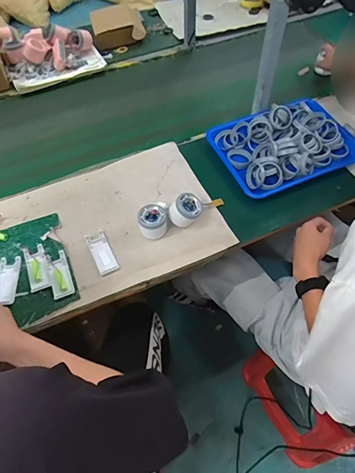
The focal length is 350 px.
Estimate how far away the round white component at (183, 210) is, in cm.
75.2
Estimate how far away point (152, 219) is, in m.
0.731
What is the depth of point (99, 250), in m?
0.721
